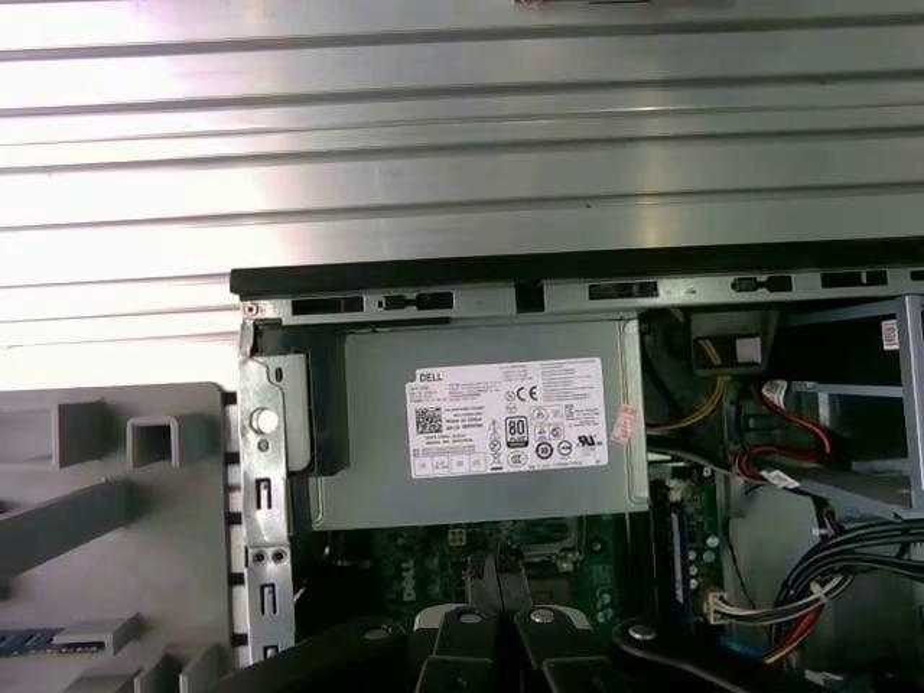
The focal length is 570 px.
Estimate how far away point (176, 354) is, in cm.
38.0
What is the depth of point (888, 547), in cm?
30.5
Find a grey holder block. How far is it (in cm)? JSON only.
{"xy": [101, 491], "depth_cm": 34.7}
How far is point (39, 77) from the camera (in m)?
0.38
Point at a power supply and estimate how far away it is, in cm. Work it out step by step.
Location: (491, 426)
Edge pixels: (349, 430), (624, 414)
Apparent span = √((624 - 349)² + (430 - 414)²) = 275 px
True span ≈ 10.8 cm
Depth = focal length × true span / apparent span = 570 × 10.8 / 275 = 22.4 cm
